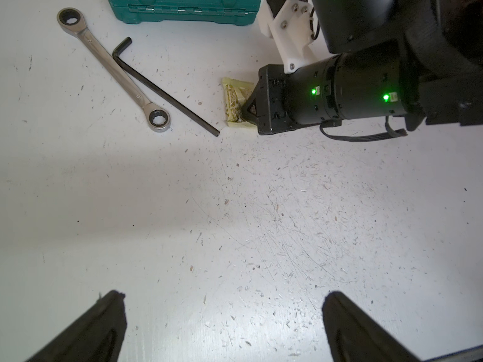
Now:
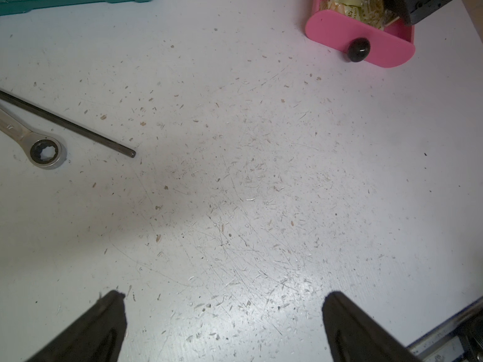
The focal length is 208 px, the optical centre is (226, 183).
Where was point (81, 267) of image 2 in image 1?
[167, 209]
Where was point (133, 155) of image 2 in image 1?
[217, 134]
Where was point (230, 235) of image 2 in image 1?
[282, 214]
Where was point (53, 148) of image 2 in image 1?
[162, 117]
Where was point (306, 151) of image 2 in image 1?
[355, 162]
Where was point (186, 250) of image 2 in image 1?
[246, 217]
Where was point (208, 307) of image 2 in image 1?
[258, 267]
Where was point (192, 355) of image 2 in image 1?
[240, 303]
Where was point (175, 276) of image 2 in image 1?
[235, 235]
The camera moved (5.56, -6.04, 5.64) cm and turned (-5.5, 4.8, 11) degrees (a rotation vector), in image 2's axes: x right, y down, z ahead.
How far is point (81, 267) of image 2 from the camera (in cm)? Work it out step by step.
In image 1: (167, 209)
Lens distortion: small, but non-square pixels can throw off triangulation
Depth ≈ 21.8 cm
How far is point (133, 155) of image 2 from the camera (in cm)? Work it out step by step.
In image 1: (217, 134)
Lens distortion: small
Corrected for the turn = (217, 134) rotated by (5.5, -4.8, -11) degrees = (188, 116)
Shift in x = 188 - 133 = 55 px
Pixels from centre = 188 - 226 = -38 px
Depth = (focal length × move right - pixels from centre × move ahead) / shift = (208 × 5.56 - (-38) × 5.64) / 55 = (1156.48 - (-214.32)) / 55 = 1370.8 / 55 = 24.9 cm
